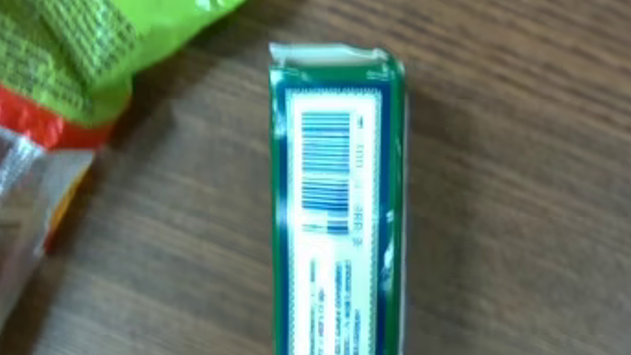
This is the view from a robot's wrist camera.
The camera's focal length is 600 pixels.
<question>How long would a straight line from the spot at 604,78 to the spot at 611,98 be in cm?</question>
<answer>0.5 centimetres</answer>
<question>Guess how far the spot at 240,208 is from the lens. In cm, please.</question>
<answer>14.8 centimetres</answer>
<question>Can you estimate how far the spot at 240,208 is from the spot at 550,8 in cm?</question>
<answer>8.6 centimetres</answer>
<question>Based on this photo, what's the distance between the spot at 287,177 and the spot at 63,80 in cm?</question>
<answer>5.4 centimetres</answer>
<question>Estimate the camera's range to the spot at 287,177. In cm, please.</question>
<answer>10.8 centimetres</answer>
